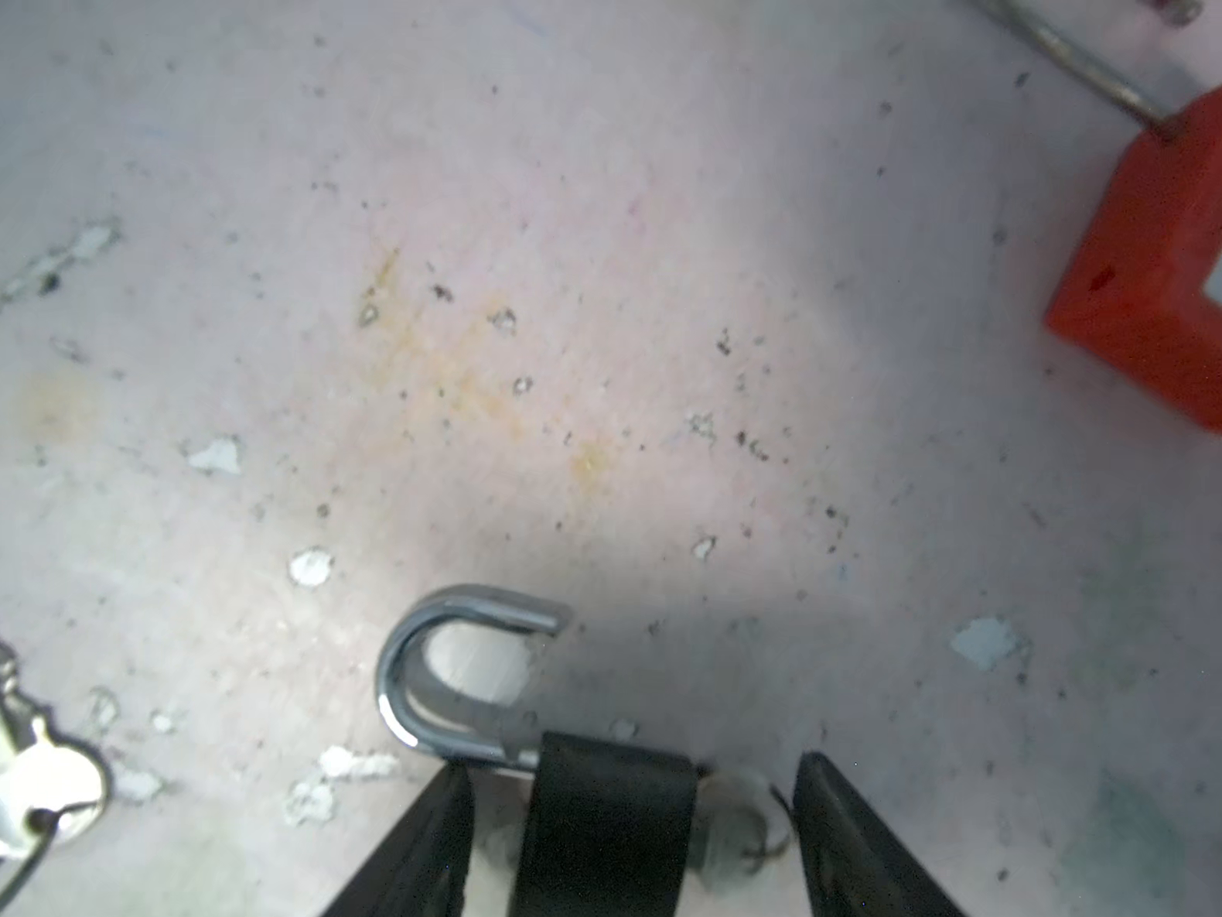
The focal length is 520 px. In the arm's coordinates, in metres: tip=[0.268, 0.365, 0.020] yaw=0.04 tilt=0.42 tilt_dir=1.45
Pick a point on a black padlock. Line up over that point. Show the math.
Black padlock: pixel (605, 829)
Going straight down, the gripper lands at: (623, 785)
Offset right in the image ≈ -0.003 m
Offset up in the image ≈ -0.004 m
Image right, in the arm's axes = (cos(yaw), sin(yaw)) = (cos(0.04), sin(0.04)) = (0.999, 0.040)
Image up, in the arm's axes = (-sin(yaw), cos(yaw)) = (-0.040, 0.999)
Move = offset right · image right + offset up · image up = -0.003 · (0.999, 0.040) + (-0.004) · (-0.040, 0.999) = (-0.003, -0.004) m
Goal = tip + move = (0.268, 0.365) + (-0.003, -0.004) = (0.265, 0.361) m
Distance to move = √((-0.003)² + (-0.004)²) = 0.005 m
Already lined up (within 0.02 m)? 0.005 < 0.02, so yes
